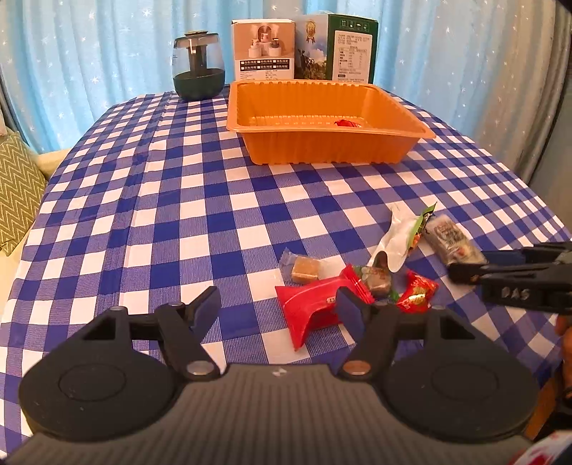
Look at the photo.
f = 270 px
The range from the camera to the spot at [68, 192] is 0.294 meters.
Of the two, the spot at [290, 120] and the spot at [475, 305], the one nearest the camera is the spot at [475, 305].
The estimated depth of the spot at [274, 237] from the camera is 0.248 meters.
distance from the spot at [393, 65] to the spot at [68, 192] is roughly 1.005 meters
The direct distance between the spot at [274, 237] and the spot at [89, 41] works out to 1.012 meters.
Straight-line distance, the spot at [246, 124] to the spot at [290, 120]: 0.082 meters.
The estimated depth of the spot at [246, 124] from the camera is 0.405 meters.
